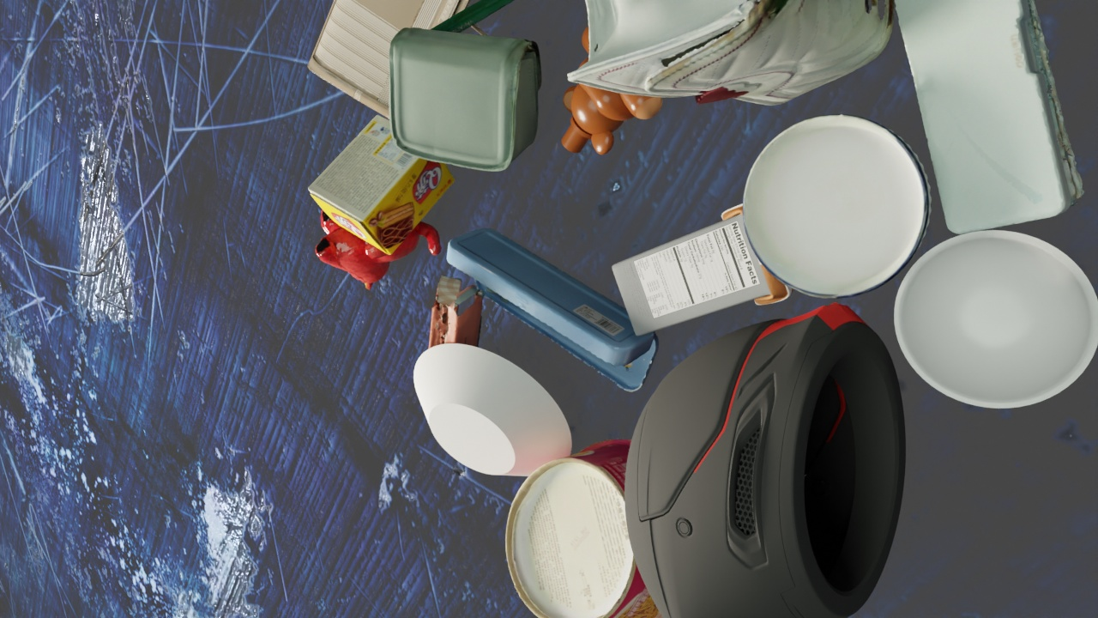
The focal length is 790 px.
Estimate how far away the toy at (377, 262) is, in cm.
83.2
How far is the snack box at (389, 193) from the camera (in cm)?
76.6
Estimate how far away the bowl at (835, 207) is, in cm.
52.7
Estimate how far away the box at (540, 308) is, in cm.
70.2
